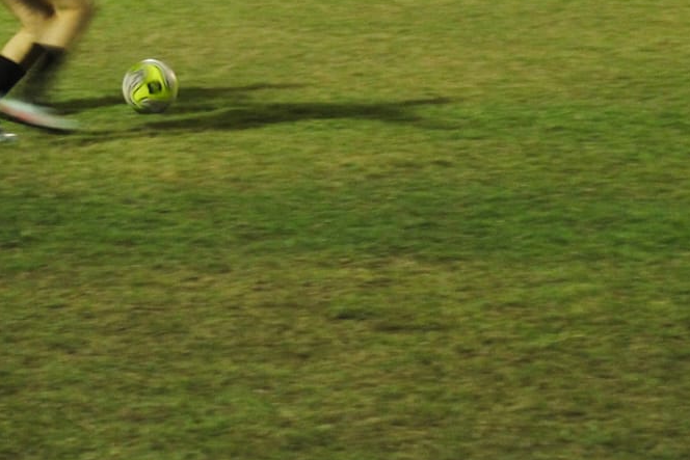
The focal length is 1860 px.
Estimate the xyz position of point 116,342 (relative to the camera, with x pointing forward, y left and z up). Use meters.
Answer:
(5.76, 0.70, -0.35)

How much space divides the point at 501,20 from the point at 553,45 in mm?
1157

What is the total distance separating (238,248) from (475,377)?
1.71m

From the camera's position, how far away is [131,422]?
16.5 ft

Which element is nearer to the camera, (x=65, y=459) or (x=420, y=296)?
(x=65, y=459)

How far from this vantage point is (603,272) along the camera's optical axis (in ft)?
21.6

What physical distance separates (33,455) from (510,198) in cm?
336

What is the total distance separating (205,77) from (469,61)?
1.62m

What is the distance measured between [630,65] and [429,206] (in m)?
3.79

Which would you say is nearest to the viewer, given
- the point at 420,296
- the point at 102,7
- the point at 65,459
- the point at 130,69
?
the point at 65,459

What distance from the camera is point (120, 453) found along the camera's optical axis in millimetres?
4794

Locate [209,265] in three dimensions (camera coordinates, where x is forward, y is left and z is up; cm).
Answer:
(668, 49, -13)

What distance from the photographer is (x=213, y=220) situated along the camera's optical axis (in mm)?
7378

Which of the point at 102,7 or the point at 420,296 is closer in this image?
the point at 420,296

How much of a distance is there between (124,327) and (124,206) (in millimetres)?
1770

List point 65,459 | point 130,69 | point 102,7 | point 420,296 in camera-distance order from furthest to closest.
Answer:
point 102,7
point 130,69
point 420,296
point 65,459

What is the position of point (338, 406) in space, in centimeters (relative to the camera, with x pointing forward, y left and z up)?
(517, 2, -48)

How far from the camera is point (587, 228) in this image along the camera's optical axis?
23.7ft

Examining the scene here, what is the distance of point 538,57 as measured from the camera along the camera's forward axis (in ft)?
37.4

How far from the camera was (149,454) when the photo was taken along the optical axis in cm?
479

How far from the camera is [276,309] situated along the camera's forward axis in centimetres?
611

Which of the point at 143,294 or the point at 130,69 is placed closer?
the point at 143,294

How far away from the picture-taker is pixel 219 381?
539 cm
